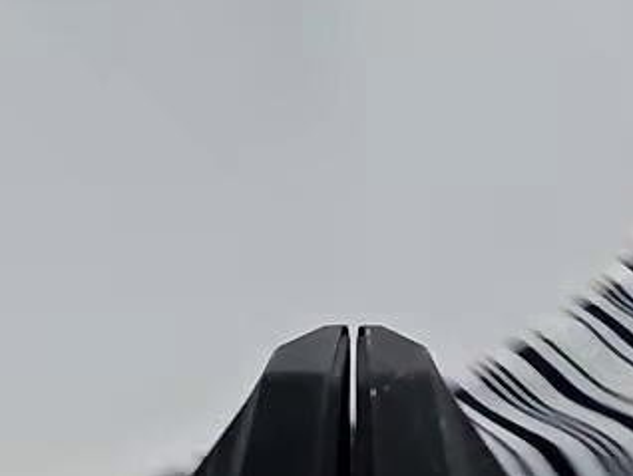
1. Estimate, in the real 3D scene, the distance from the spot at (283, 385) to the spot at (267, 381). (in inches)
0.1
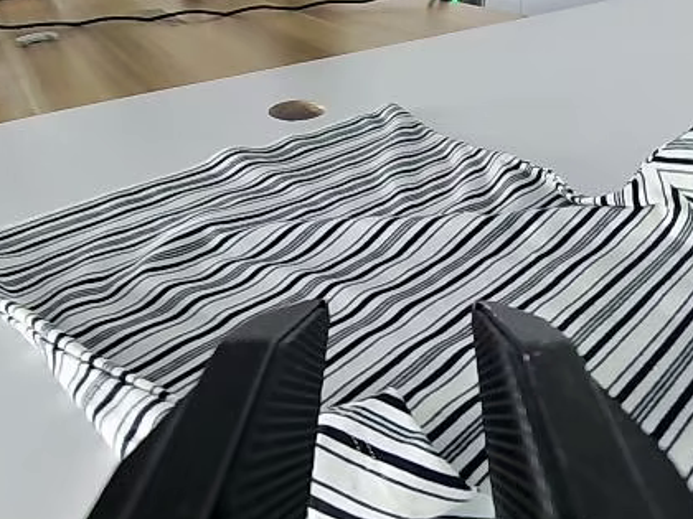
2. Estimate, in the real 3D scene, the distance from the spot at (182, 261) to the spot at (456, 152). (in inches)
8.0
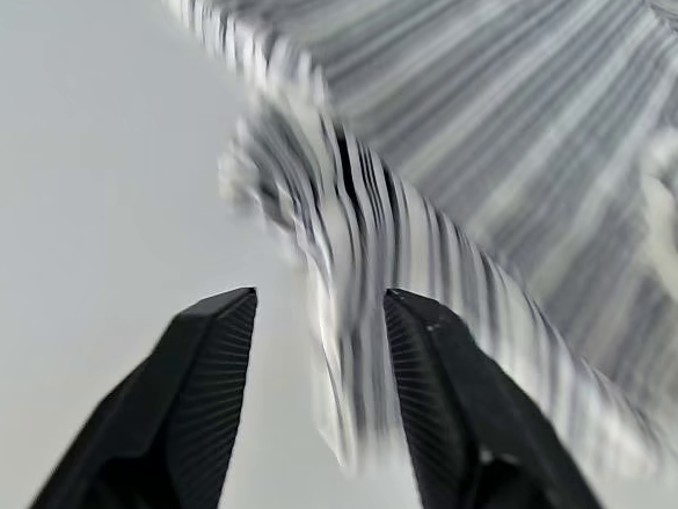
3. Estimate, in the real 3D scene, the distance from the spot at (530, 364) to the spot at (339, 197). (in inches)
4.2
